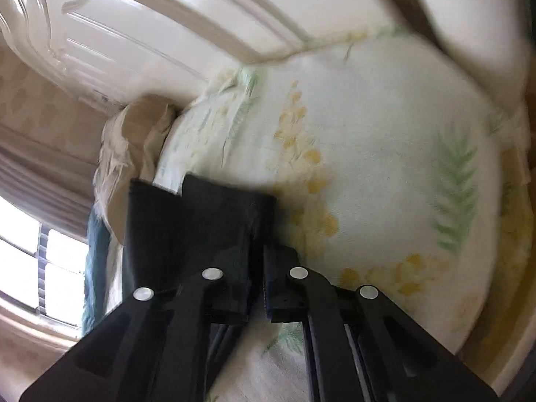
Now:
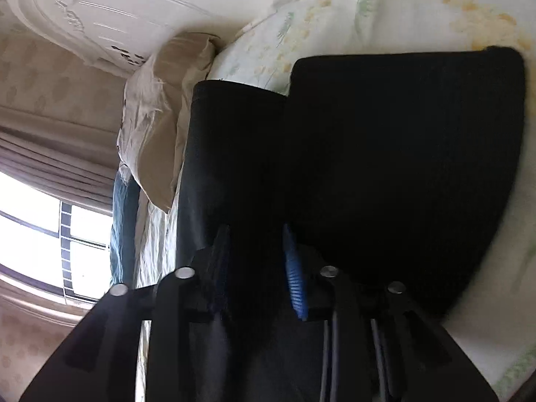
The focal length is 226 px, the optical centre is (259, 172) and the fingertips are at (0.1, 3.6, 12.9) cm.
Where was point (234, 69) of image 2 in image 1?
[175, 147]
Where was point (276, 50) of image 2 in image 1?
[193, 146]
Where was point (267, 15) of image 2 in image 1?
[203, 99]
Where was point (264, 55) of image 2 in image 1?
[188, 145]
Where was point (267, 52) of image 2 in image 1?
[190, 144]
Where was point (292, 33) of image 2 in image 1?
[203, 134]
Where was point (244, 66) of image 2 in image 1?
[180, 149]
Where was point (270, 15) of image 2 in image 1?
[203, 101]
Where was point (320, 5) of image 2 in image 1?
[221, 112]
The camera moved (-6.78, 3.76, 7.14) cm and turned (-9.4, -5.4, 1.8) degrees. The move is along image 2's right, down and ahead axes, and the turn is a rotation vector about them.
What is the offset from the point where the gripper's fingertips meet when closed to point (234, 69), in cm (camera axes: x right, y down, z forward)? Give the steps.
In image 1: (175, 147)
Lens distortion: too large to triangulate
Depth ≈ 26.2 cm
Right of the camera ≈ -3.1 cm
Down from the camera ≈ -13.0 cm
Offset = (right, down, depth) − fingertips = (-3.1, -13.0, 26.2) − (0.1, 3.6, 12.9) = (-3.2, -16.6, 13.3) cm
Between the fingers? no
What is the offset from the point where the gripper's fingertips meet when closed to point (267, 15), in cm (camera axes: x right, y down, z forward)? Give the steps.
In image 1: (203, 99)
Lens distortion: too large to triangulate
Depth ≈ 22.0 cm
Right of the camera ≈ 0.9 cm
Down from the camera ≈ -18.5 cm
Offset = (right, down, depth) − fingertips = (0.9, -18.5, 22.0) − (0.1, 3.6, 12.9) = (0.8, -22.1, 9.1) cm
Between the fingers? no
